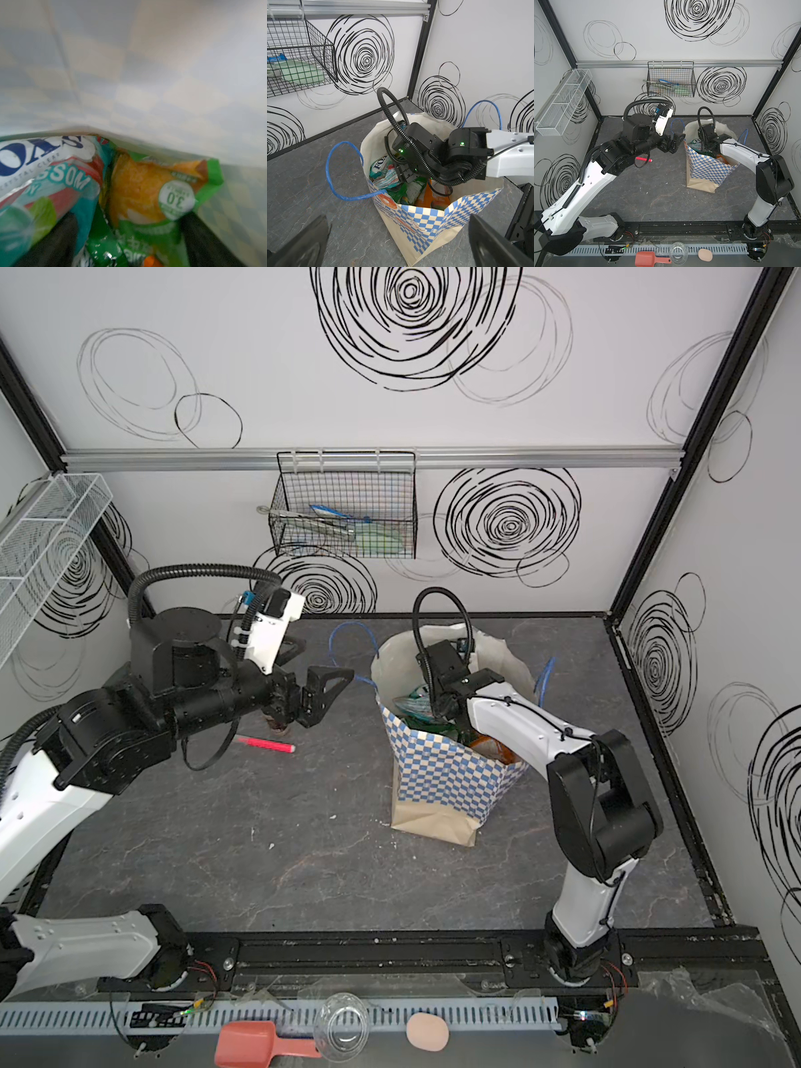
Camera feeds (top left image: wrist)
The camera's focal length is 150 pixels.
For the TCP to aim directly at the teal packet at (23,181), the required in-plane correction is 0.074 meters to the left and 0.010 meters up.
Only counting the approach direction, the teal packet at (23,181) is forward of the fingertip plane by 0.021 meters.
